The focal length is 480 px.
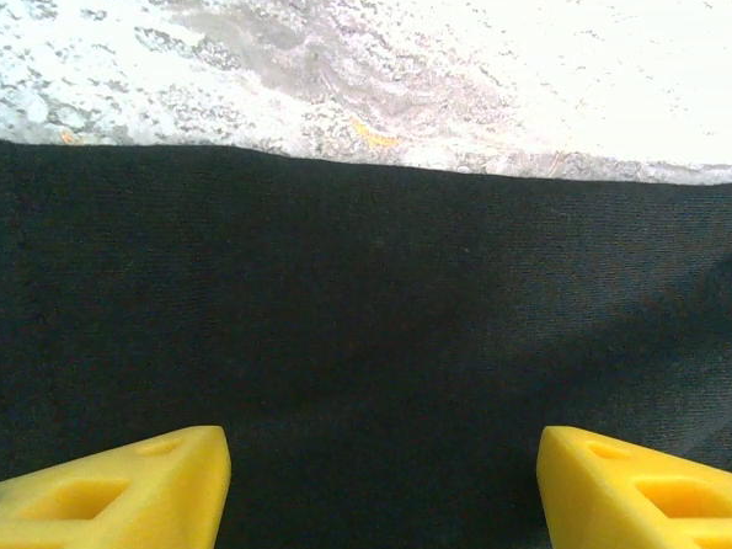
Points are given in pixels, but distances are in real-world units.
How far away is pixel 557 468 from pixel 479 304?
0.035 meters

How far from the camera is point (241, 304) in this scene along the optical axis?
90mm

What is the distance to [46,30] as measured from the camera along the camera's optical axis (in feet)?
0.258

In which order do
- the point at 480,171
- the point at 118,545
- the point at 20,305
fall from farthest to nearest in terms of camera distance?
the point at 480,171 → the point at 20,305 → the point at 118,545

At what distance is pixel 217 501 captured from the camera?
0.296 feet

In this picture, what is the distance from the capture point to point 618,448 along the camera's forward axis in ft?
0.255

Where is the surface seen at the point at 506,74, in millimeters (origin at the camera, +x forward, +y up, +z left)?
(104, 43, -30)

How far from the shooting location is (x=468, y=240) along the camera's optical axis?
3.98 inches

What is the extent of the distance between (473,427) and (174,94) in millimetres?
87

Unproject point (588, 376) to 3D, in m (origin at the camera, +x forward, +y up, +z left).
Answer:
(0.107, -0.023, -0.050)

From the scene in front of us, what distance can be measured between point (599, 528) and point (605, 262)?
62 mm

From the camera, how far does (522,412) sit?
103 millimetres

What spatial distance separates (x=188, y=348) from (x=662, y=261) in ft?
0.357

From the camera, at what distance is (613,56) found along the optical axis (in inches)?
4.36

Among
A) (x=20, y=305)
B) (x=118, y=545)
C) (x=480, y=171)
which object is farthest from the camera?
(x=480, y=171)

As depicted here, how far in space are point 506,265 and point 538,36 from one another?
0.051 m

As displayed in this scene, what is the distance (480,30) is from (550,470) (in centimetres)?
8.9

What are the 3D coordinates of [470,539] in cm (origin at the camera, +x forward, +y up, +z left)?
(9.8, -5.5, -2.2)

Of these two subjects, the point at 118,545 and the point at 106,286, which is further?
the point at 106,286

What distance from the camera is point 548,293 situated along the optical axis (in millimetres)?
106

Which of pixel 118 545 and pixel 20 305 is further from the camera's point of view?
pixel 20 305

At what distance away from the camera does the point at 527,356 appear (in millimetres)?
104

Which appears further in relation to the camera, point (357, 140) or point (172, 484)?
point (357, 140)
